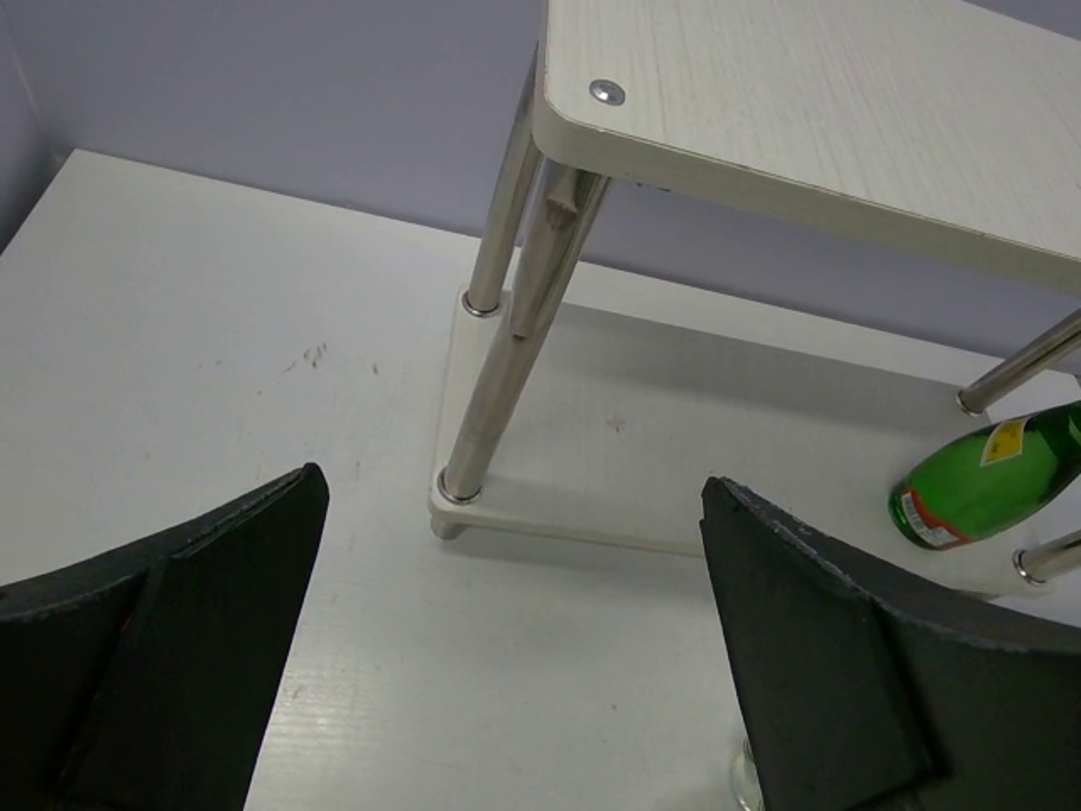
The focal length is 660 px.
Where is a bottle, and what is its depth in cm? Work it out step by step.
Location: (997, 473)
Endpoints: (974, 433), (1014, 525)
Size in the image = sqrt((1014 - 974)**2 + (525 - 433)**2) = 100 px
True size ~ 7.0 cm
Distance from the camera = focal length * true size / size in the image = 660 * 7.0 / 100 = 46.2 cm
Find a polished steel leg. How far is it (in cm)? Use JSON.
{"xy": [571, 193], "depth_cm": 22.4}
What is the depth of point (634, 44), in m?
0.224
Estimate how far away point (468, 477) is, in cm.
40.3
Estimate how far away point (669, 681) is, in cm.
46.8
